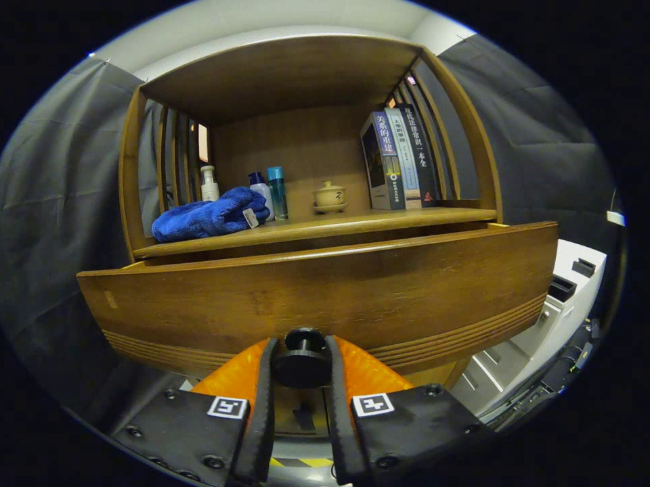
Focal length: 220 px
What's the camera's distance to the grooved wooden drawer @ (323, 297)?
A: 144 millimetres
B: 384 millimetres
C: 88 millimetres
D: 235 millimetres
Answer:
A: 144 millimetres
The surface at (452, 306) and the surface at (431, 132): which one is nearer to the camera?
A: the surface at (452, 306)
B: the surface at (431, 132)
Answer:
A: the surface at (452, 306)
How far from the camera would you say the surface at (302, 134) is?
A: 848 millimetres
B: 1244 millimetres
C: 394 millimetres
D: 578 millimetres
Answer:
D: 578 millimetres
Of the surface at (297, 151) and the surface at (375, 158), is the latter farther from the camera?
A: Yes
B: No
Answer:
B: No
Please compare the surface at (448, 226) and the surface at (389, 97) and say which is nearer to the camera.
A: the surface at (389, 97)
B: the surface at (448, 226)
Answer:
B: the surface at (448, 226)
